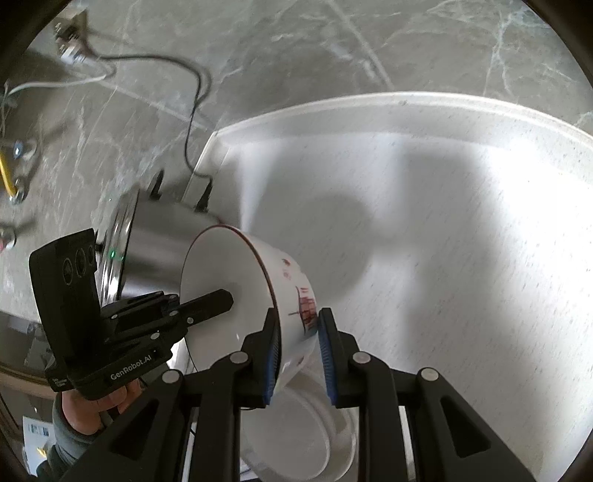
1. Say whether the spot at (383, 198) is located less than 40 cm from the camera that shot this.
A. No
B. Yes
B
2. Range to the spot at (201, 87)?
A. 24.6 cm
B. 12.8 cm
A
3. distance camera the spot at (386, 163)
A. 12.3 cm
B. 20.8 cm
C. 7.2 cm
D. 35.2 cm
B
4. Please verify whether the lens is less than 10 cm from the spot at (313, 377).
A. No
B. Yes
A
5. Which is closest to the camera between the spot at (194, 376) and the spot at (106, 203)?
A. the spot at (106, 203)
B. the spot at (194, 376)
B
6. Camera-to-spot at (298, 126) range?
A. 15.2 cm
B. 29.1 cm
B
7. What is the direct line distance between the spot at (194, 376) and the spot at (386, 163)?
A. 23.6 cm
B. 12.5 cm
A
